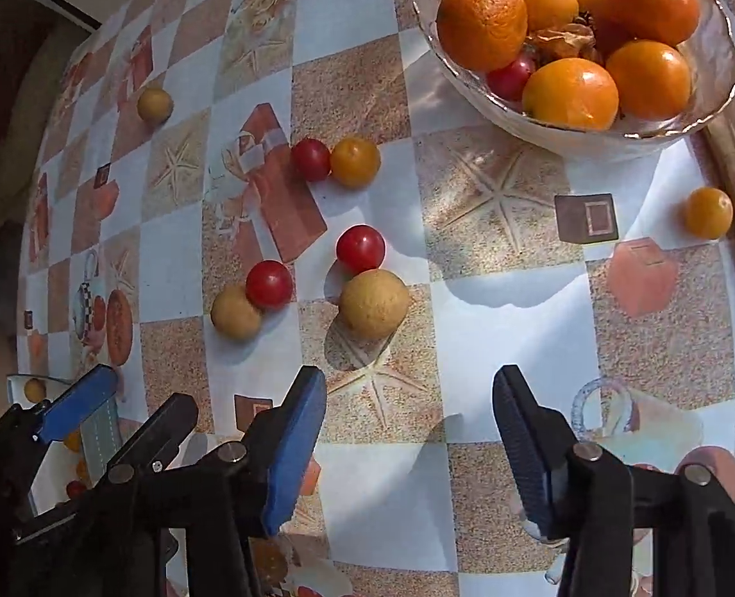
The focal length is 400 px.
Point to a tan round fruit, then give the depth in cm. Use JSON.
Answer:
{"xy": [374, 304], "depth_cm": 14.2}

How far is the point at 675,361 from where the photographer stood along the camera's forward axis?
11.7 centimetres

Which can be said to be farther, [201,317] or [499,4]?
[201,317]

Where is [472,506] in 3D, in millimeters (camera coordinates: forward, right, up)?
(144, 41, -87)

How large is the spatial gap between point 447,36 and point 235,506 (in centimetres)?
14.6

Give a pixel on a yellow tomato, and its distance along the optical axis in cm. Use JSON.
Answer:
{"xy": [708, 212], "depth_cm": 10.2}

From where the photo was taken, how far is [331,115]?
18.2cm

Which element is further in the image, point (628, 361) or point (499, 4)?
point (628, 361)

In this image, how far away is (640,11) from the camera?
3.53 inches

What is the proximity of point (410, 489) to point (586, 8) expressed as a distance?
0.743 feet

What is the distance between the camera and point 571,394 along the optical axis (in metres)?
0.133

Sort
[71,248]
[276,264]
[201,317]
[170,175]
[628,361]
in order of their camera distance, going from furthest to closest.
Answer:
[71,248]
[170,175]
[201,317]
[276,264]
[628,361]

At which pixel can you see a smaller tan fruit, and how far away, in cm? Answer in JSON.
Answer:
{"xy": [235, 311], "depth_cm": 17.1}

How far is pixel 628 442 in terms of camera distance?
0.122 metres

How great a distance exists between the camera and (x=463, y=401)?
5.84 inches

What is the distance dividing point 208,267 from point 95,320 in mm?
140

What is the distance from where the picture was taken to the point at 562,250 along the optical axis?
0.451ft

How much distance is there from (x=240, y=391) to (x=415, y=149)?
0.474 ft

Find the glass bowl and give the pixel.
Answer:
(719, 95)

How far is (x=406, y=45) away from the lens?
16.8 centimetres

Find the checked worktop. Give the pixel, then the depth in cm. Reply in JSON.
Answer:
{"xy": [501, 487], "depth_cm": 14.0}

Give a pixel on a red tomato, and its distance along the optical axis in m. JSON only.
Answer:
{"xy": [360, 247], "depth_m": 0.152}

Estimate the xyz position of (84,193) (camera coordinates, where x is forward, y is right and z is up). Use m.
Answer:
(0.281, -0.259, 0.088)
